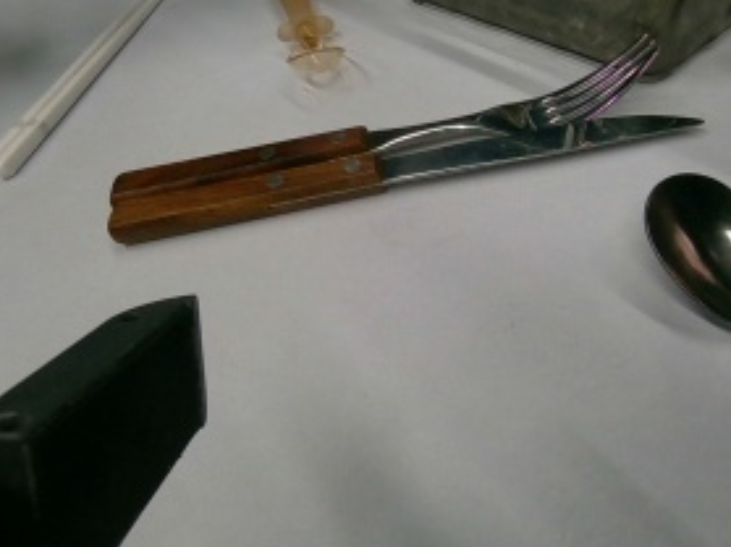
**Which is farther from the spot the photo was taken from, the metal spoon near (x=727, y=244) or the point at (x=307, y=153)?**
Farther: the point at (x=307, y=153)

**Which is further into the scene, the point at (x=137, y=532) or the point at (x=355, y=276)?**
The point at (x=355, y=276), by depth.

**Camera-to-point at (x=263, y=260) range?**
Around 18.9 centimetres.

